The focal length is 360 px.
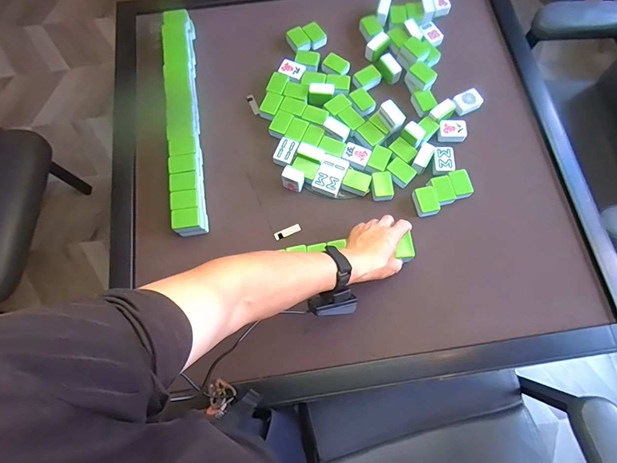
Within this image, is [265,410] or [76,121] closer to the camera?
[265,410]

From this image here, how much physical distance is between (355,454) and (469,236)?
0.549 m

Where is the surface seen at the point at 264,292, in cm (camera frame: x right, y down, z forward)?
(-5.0, 6.9, 40.9)

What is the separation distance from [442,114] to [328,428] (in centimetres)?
70.5

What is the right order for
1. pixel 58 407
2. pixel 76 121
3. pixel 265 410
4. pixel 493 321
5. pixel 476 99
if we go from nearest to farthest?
pixel 58 407
pixel 265 410
pixel 493 321
pixel 476 99
pixel 76 121

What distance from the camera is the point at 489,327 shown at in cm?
64.9

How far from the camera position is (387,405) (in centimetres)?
79.5

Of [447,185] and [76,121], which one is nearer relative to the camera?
[447,185]

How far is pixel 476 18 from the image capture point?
2.754 ft

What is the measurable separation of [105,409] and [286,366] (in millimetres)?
477

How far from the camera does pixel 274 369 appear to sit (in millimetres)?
631

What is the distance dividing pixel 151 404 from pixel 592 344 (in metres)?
0.697

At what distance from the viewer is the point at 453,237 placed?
0.702m

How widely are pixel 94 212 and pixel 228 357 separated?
1181 millimetres

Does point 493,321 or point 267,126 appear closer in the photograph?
point 493,321

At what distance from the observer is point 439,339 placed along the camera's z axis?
657mm

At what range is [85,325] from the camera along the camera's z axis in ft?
0.698

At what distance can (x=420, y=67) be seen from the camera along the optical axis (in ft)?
2.388

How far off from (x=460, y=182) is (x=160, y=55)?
2.182 ft

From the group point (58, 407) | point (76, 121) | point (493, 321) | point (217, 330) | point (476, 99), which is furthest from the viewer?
point (76, 121)

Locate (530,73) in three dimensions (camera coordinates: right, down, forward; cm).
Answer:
(48.8, -34.7, 78.5)

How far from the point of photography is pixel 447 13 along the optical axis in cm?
80.1

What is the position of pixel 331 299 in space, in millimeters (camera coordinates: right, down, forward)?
(33, 99, 520)
